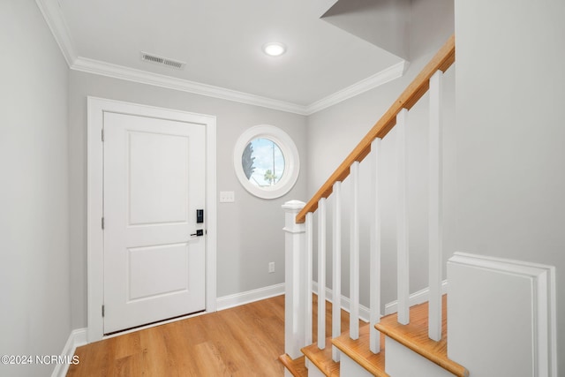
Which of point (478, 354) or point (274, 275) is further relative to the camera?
point (274, 275)

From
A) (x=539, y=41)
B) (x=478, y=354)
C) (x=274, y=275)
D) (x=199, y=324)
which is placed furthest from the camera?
(x=274, y=275)

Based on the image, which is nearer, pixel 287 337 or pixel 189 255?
pixel 287 337

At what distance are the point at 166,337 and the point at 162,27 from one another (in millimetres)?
2403

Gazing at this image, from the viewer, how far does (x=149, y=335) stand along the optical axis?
6.95 feet

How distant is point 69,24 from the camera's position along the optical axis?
62.8 inches

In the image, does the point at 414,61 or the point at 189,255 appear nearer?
the point at 414,61

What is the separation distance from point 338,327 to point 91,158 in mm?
2256

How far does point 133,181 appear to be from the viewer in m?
2.22

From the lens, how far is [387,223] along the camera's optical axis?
89.0 inches

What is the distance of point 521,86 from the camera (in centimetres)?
58

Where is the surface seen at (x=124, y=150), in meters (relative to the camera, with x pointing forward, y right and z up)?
(2.18, -1.41, 0.34)

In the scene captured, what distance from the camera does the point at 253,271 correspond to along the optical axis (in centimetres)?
284

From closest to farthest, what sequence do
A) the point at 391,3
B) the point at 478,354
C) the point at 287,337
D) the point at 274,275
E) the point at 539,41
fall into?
the point at 539,41 < the point at 478,354 < the point at 287,337 < the point at 391,3 < the point at 274,275

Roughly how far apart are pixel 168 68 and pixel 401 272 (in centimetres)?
235

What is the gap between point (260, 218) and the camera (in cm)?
290

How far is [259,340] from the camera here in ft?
6.77

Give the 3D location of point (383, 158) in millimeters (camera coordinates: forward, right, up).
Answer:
(2299, 950, 282)

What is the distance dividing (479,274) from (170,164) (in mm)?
2399

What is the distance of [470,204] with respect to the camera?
68 cm

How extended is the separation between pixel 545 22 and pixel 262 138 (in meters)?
2.61

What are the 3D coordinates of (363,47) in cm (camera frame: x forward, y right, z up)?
(187, 62, 108)

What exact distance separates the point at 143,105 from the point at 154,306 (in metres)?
1.87
